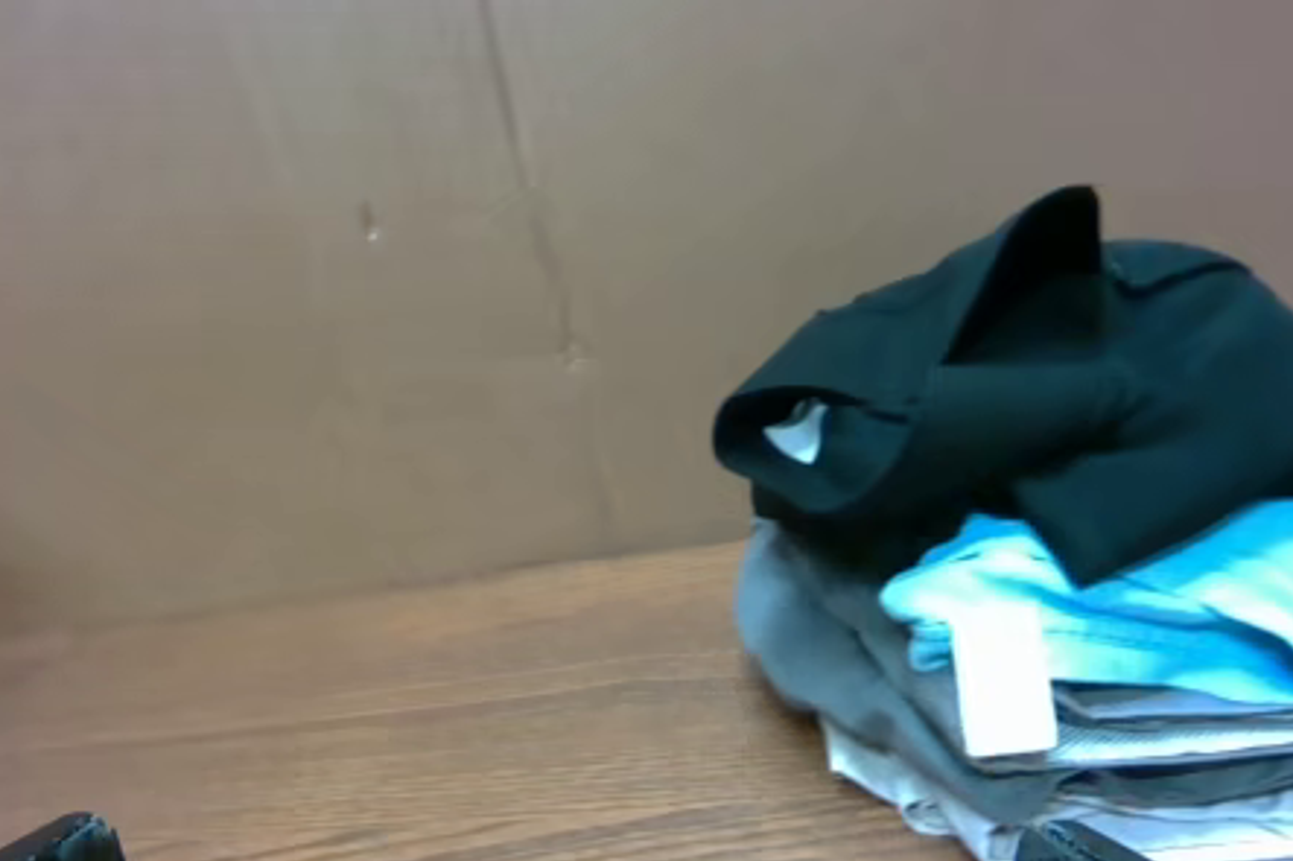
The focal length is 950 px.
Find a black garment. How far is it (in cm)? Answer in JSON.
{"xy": [1084, 389], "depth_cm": 32.6}
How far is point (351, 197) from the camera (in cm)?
57.2
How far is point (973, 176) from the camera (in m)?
0.532
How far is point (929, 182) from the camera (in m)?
0.536
